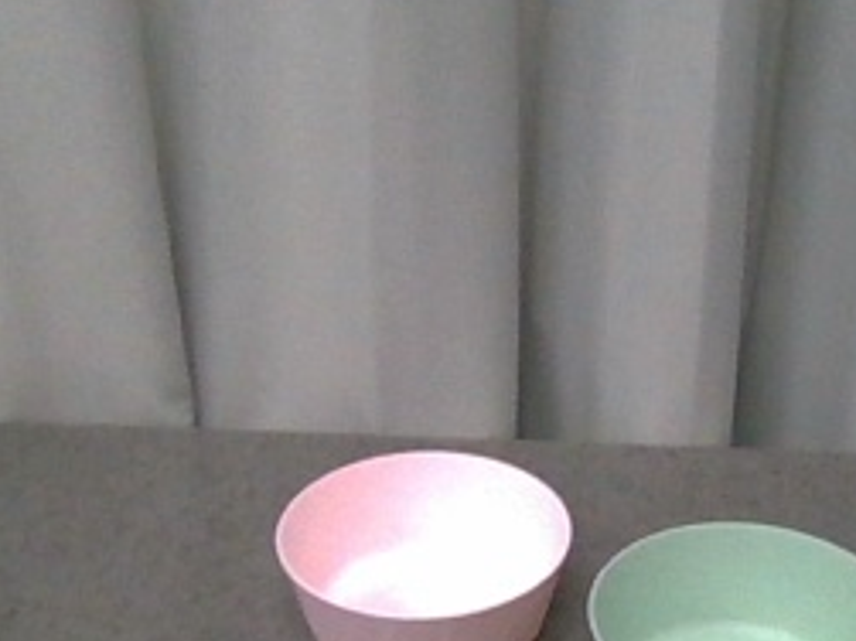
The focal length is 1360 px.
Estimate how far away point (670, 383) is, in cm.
69.7
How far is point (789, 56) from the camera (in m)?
0.640
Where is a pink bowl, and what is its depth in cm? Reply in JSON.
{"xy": [421, 554], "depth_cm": 60.9}
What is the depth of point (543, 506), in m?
0.580
